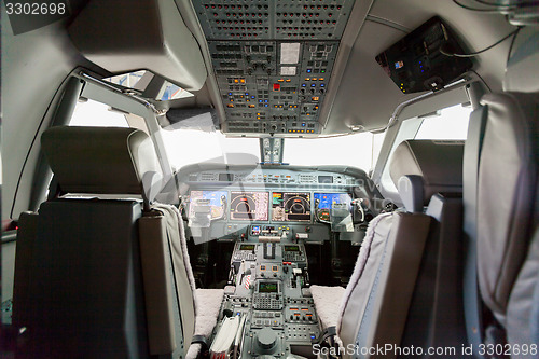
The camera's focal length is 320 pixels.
Please report the distance between the lens and the seat headrest at pixel x=102, y=160. (in m) Just the number.
=> 0.83
Give an estimate of the overall length of the seat headrest at pixel x=102, y=160. (in m) Just the number.
=> 0.32
Quick question, how long is the instrument panel at pixel x=277, y=203 (m)? Just the number.
=> 1.42
